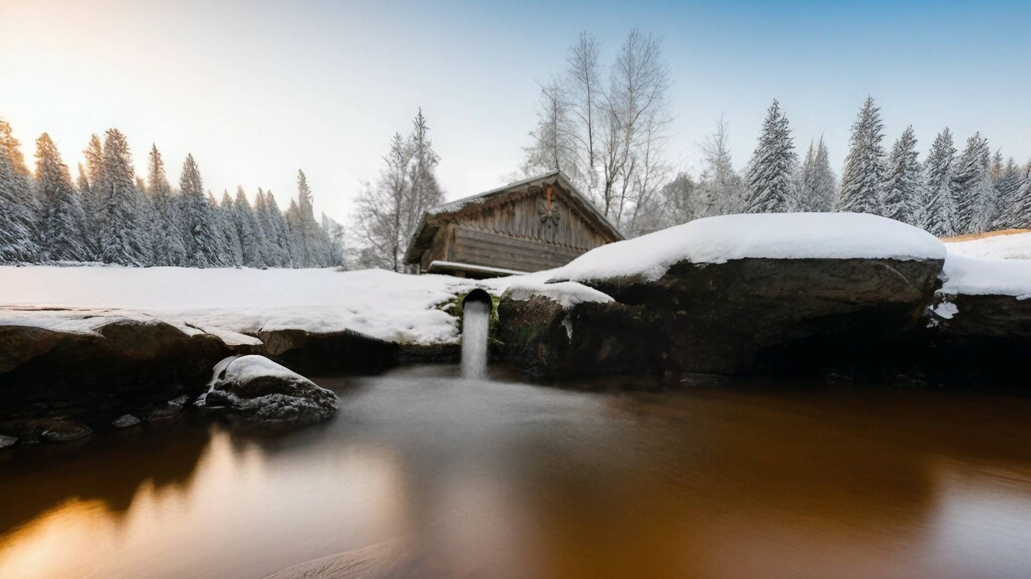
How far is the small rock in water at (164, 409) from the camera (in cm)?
390.8
